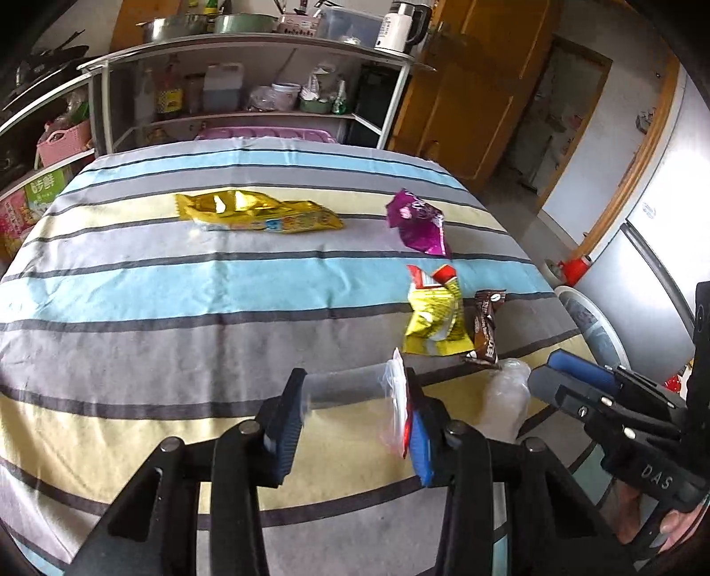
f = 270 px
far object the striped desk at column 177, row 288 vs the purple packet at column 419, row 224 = The purple packet
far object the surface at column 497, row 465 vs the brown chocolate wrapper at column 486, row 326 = The brown chocolate wrapper at column 486, row 326
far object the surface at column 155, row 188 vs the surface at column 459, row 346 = The surface at column 155, row 188
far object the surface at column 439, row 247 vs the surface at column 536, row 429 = The surface at column 439, row 247
